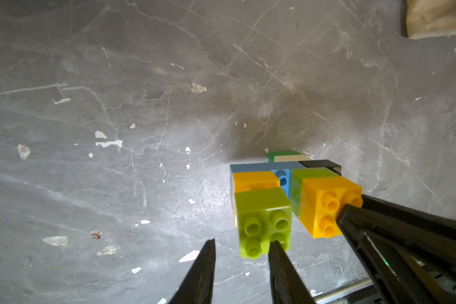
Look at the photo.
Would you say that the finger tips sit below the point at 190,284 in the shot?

No

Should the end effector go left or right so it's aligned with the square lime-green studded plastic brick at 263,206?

Right

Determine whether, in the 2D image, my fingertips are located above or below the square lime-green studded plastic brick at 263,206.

Below

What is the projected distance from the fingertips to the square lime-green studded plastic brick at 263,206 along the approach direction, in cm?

1.5 centimeters

